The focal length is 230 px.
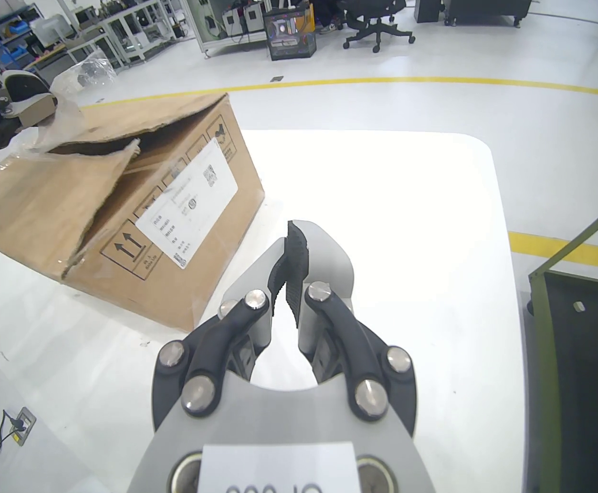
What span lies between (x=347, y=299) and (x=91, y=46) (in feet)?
18.83

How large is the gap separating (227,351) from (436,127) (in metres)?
1.72

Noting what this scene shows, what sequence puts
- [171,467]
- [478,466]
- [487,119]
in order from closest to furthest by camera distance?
[171,467] < [478,466] < [487,119]

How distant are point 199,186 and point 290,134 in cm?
29.9

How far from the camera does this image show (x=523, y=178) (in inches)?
41.70

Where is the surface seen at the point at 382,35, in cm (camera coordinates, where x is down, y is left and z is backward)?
(-227.7, -89.9, -230.4)

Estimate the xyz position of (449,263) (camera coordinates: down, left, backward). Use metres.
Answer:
(0.021, -0.174, -0.268)

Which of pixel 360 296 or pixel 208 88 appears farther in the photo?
pixel 208 88

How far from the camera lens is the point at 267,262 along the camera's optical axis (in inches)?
4.28

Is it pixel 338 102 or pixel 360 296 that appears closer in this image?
pixel 360 296

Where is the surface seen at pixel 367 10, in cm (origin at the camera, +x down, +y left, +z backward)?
(-224.6, -65.8, -199.8)

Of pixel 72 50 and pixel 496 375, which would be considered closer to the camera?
pixel 496 375

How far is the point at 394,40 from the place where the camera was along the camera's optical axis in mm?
2191

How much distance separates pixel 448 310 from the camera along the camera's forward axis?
24.2cm

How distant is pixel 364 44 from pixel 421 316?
2997 mm

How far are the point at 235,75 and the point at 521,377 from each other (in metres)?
3.04

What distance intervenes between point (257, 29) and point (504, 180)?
3.06 meters

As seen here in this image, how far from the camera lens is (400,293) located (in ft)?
0.86

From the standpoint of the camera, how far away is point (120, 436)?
8.85 inches

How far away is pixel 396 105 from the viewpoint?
155.3 centimetres

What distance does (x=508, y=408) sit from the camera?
189 millimetres

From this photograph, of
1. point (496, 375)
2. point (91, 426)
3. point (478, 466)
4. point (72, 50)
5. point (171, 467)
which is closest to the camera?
point (171, 467)

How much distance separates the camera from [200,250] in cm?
25.5
